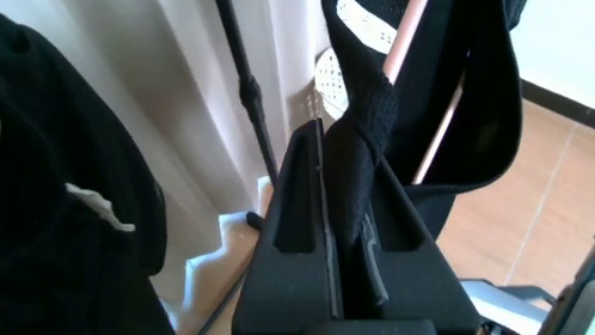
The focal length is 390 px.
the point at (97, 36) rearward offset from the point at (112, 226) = 133 mm
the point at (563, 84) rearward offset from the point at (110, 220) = 939 mm
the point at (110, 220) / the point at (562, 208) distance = 1403 mm
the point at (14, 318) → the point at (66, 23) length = 422 mm
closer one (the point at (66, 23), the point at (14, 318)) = the point at (14, 318)
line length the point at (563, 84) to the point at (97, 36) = 1532 mm
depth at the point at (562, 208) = 1304 mm
